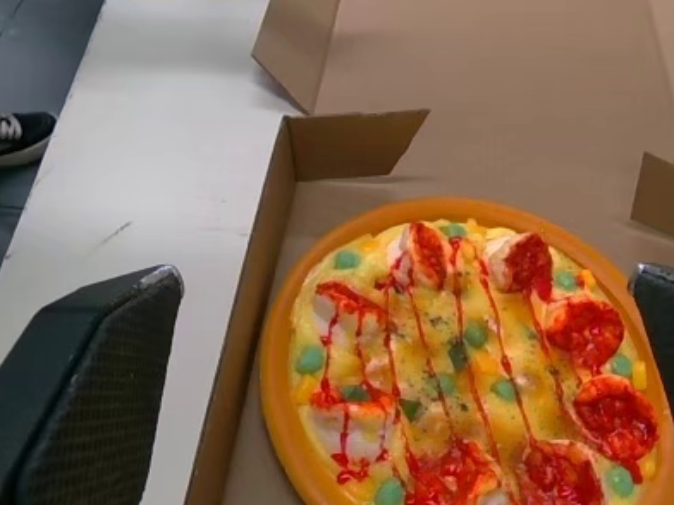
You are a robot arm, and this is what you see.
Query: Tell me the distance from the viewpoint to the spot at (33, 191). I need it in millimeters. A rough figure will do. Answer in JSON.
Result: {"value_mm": 320}
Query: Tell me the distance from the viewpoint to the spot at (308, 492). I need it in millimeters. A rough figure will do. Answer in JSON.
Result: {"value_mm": 229}
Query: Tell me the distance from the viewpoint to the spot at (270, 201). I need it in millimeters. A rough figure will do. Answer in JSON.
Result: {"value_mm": 284}
